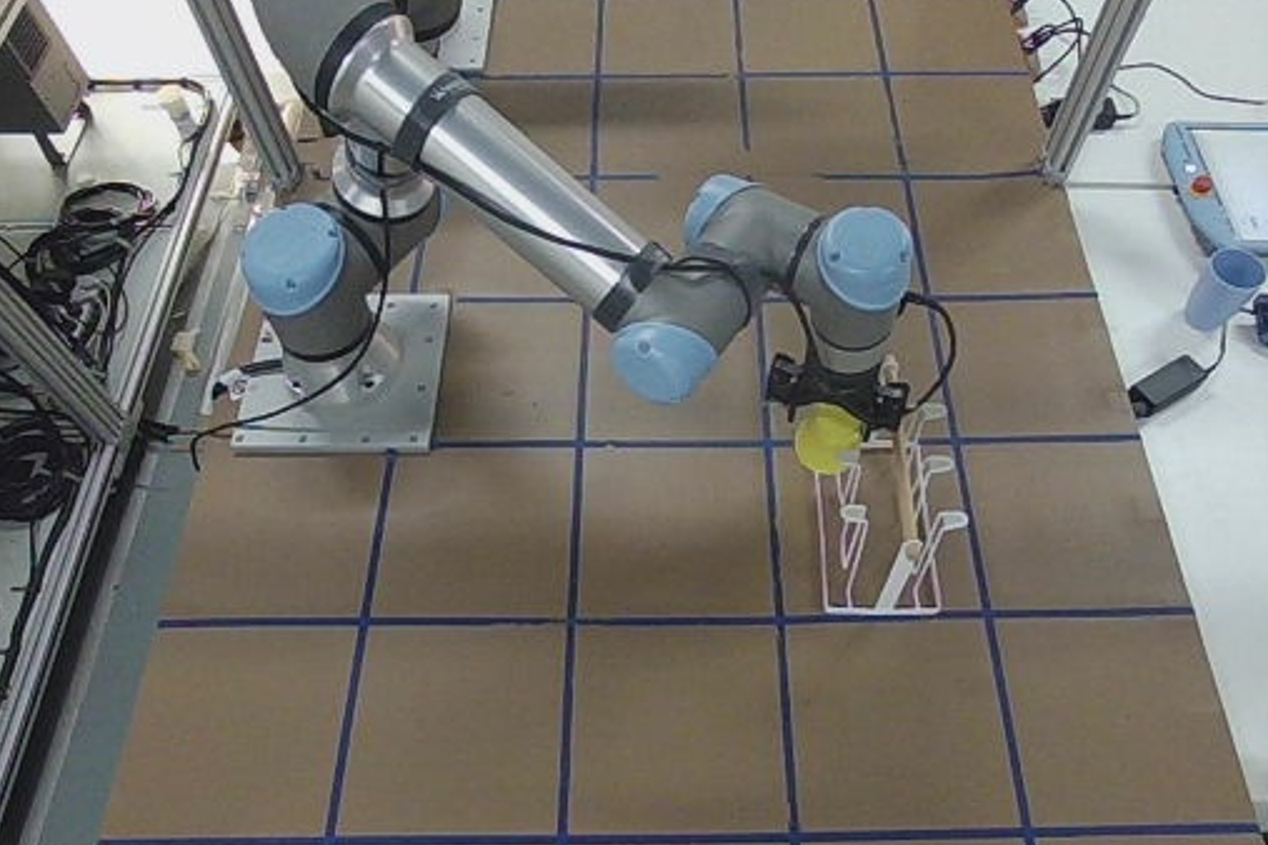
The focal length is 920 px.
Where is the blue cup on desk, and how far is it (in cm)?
(1226, 281), 129.4 cm
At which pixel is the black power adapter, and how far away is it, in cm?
(1176, 376), 129.6 cm
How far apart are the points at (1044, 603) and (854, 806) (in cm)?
32.8
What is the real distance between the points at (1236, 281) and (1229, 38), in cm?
70.5
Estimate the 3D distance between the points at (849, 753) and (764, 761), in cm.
9.2
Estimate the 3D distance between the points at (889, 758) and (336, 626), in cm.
63.4
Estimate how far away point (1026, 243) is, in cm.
134.7
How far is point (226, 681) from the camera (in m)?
1.028
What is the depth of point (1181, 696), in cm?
101.1
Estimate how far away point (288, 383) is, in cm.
119.5
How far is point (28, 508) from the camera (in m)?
1.877
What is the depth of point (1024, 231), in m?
1.355
